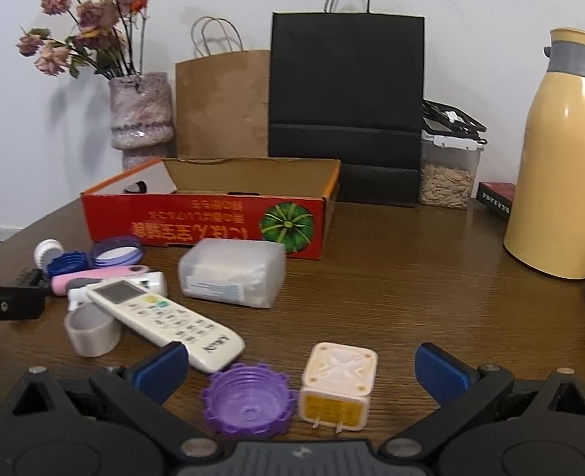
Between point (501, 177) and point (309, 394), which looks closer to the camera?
point (309, 394)

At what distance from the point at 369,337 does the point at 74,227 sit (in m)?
0.50

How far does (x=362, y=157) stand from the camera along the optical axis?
56.1cm

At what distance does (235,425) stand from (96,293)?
0.16 m

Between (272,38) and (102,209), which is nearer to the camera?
(102,209)

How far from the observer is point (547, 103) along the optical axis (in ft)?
1.03

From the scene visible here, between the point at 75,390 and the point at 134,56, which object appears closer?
the point at 75,390

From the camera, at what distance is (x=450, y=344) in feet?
0.83

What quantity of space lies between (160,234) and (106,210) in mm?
86

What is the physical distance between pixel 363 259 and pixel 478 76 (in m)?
0.48

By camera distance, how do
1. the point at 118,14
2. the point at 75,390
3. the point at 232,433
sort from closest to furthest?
the point at 75,390 < the point at 232,433 < the point at 118,14

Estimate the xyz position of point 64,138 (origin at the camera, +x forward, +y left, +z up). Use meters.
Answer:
(0.788, 0.632, 0.285)

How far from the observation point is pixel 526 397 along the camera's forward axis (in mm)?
69

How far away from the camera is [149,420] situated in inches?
2.39

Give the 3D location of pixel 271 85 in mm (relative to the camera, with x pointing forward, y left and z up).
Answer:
(550, 37, 258)

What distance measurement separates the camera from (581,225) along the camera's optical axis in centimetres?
31.1

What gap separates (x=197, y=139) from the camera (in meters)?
0.66

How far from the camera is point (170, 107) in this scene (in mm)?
671

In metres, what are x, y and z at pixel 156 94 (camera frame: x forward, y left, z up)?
(0.609, 0.267, 0.286)

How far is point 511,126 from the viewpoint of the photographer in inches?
23.06

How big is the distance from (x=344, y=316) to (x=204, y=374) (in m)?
0.13

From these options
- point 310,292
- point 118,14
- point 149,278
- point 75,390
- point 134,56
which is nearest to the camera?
point 75,390

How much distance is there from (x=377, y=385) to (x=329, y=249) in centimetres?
21.6
